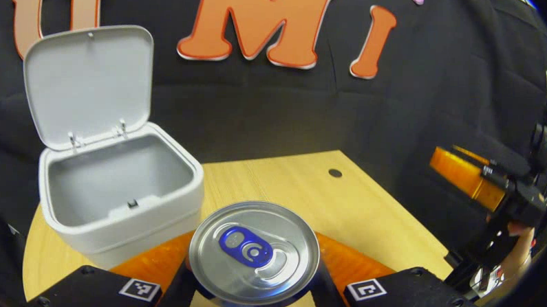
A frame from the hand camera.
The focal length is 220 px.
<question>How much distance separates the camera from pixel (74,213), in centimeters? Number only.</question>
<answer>26.4</answer>
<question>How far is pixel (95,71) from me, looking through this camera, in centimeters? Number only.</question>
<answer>22.6</answer>
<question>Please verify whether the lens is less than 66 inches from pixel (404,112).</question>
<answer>Yep</answer>
